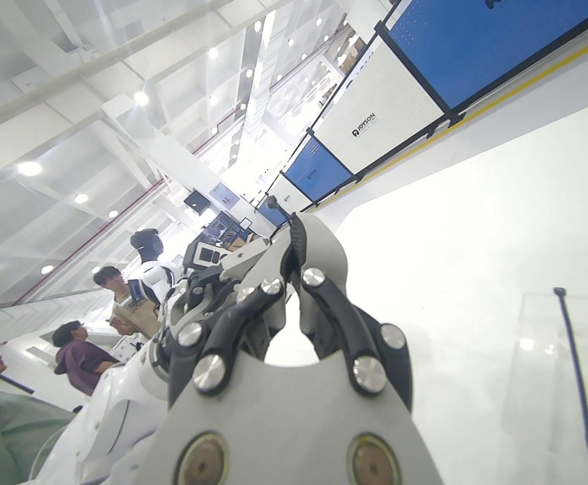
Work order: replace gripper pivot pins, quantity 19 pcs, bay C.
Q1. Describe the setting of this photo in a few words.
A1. A large, brightly lit indoor hall

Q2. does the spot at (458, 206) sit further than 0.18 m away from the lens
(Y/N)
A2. Y

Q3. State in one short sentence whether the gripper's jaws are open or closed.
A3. The gripper's jaws are closed, with their tips together.

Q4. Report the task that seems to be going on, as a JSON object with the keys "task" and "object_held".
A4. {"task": "no clear task; the gripper is idle over a white surface", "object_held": null}

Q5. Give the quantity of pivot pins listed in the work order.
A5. 19 pcs

